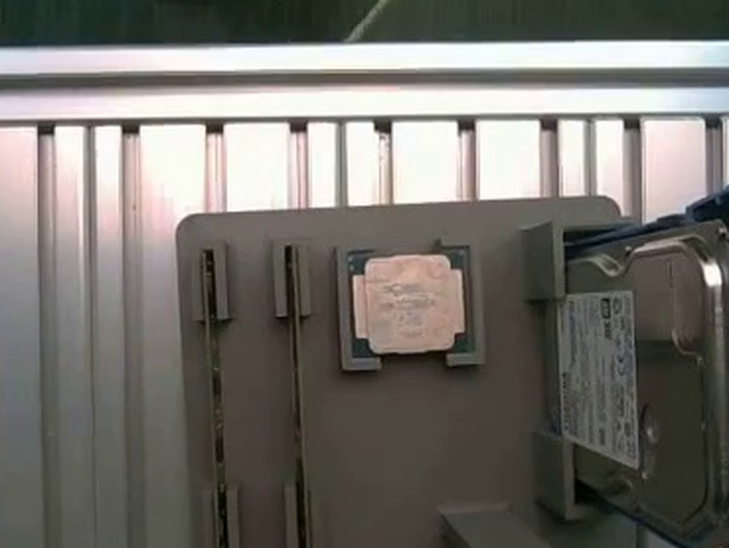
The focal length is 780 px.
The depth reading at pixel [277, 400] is 355 mm.
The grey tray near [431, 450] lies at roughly 362 mm from the camera.
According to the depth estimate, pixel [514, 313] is 370 mm from the camera.
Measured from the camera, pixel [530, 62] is 386 mm away.
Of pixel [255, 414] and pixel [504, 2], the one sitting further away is pixel [504, 2].
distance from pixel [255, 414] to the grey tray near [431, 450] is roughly 83 mm
